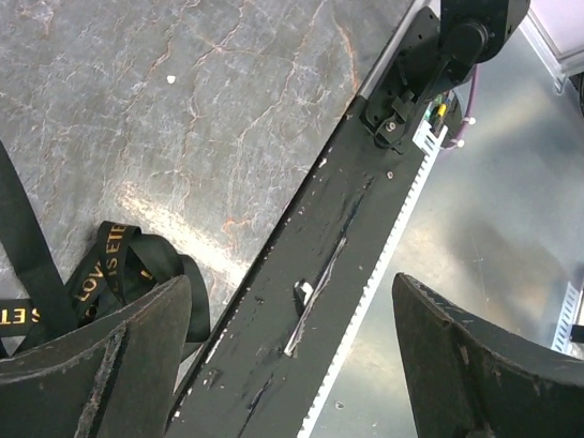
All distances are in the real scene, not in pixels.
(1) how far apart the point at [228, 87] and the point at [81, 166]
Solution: 15 centimeters
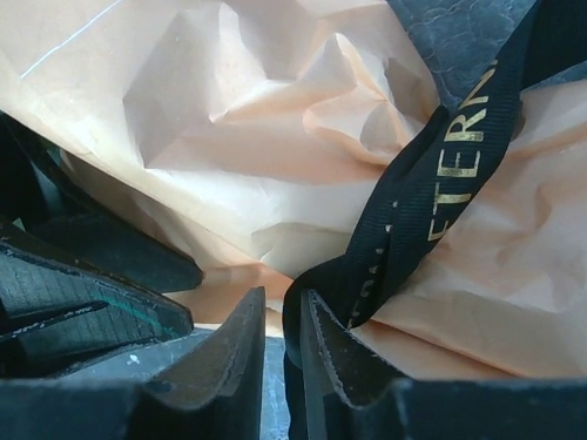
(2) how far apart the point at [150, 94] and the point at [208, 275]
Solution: 11 centimeters
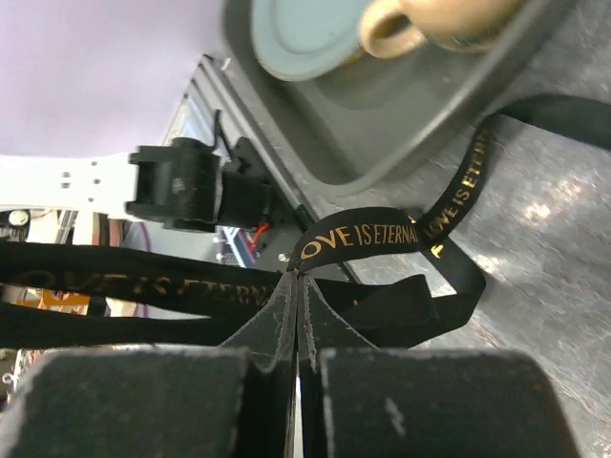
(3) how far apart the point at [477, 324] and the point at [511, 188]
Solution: 10 centimeters
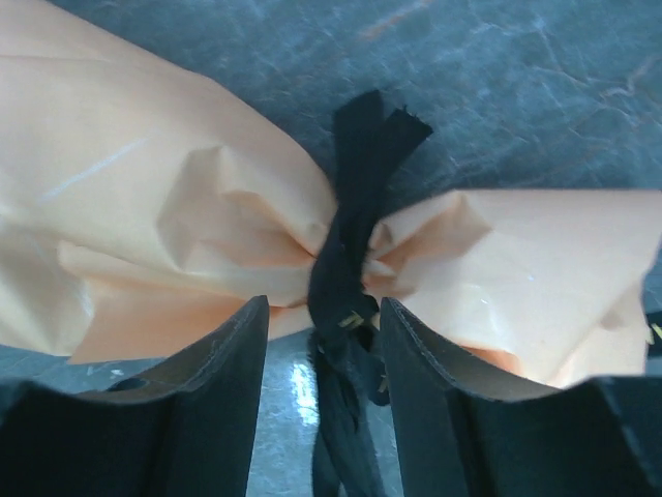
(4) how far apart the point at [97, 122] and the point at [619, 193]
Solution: 21 centimeters
